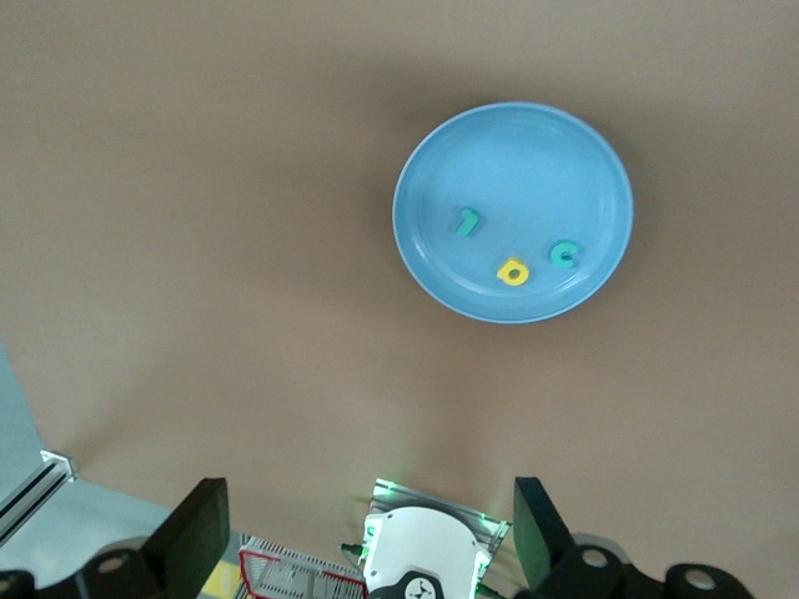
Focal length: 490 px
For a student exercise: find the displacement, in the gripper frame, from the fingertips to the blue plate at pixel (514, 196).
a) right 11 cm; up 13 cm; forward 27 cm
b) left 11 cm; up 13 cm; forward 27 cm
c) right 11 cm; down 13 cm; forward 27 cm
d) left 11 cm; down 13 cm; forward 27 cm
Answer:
a
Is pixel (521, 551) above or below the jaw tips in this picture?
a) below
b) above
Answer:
a
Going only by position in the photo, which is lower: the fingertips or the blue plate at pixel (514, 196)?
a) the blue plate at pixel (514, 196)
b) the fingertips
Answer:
b
